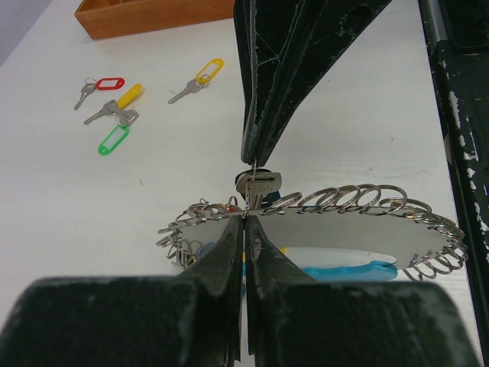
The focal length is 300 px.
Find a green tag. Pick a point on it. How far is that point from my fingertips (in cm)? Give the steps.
Where the fingertips would meet: pixel (244, 221), depth ≈ 14.9 cm
Green tag: pixel (119, 133), depth ≈ 37.8 cm
Forward = object depth - fingertip depth = 37.8 - 14.9 = 22.9 cm
Right of the fingertips ≈ -16.3 cm
Down from the fingertips ≈ -8.2 cm
Total distance = √(forward² + right² + down²) = √(22.9² + (-16.3)² + (-8.2)²) = 29.3 cm
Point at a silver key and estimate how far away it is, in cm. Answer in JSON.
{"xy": [89, 88], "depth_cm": 44.7}
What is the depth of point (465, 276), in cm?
21.7
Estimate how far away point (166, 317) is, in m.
0.031
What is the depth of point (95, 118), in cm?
40.5
